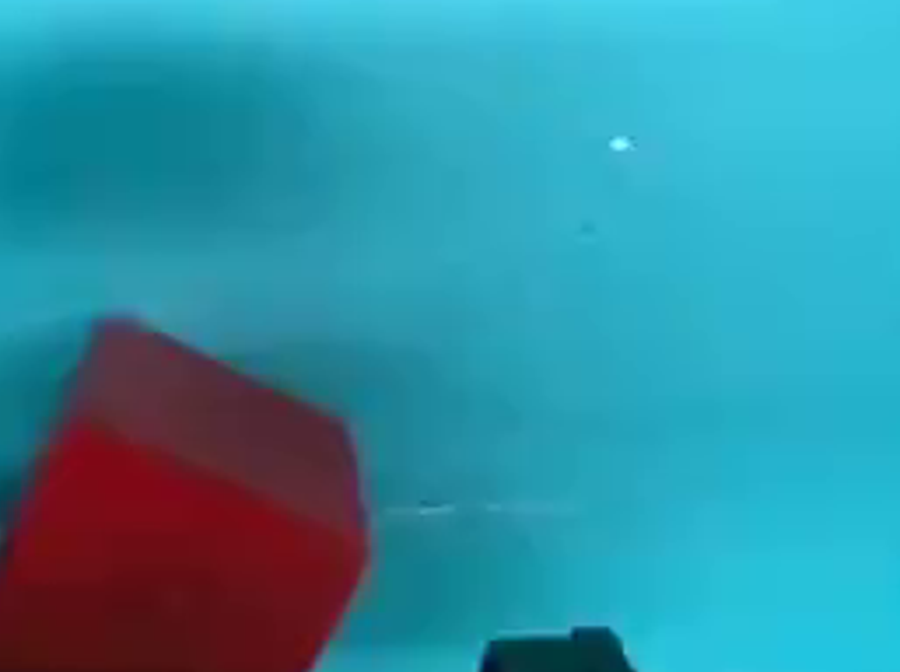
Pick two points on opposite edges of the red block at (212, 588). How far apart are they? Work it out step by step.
Actual size ~ 4.7 cm
Edge pixels: (18, 499), (327, 641)
Size in the image = sqrt((327 - 18)**2 + (641 - 499)**2) = 340 px
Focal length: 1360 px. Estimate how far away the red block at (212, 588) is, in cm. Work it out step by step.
Depth = focal length * actual size / size in the image = 1360 * 4.7 / 340 = 18.8 cm
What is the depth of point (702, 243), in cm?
23.9
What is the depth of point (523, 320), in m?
0.240
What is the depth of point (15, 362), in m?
0.235
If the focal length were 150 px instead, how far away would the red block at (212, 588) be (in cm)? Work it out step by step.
Depth = focal length * actual size / size in the image = 150 * 4.7 / 340 = 2.1 cm
